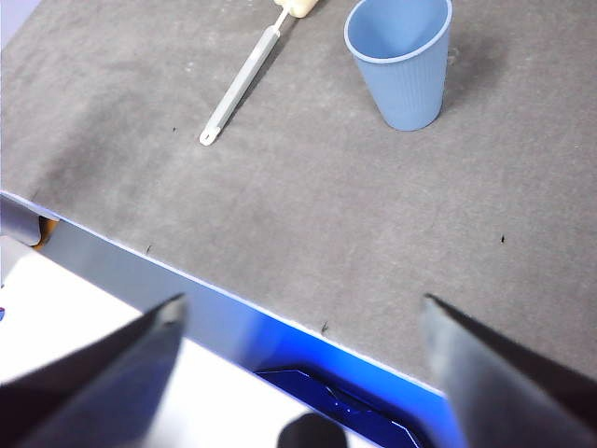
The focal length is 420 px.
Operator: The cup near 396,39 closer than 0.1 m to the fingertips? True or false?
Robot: False
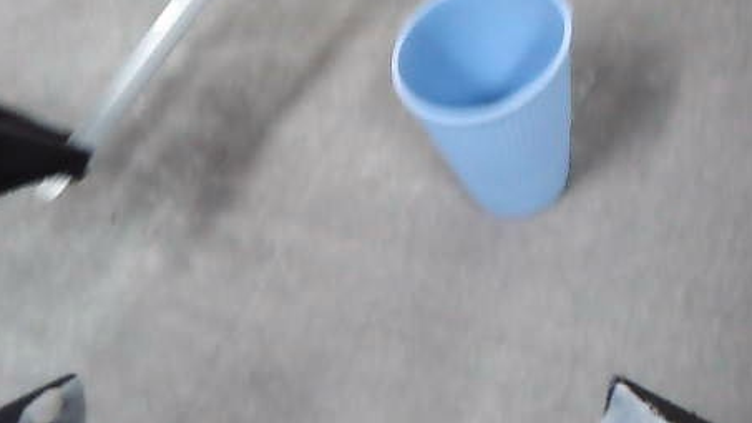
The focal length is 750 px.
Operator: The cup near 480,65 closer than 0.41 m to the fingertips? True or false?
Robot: True
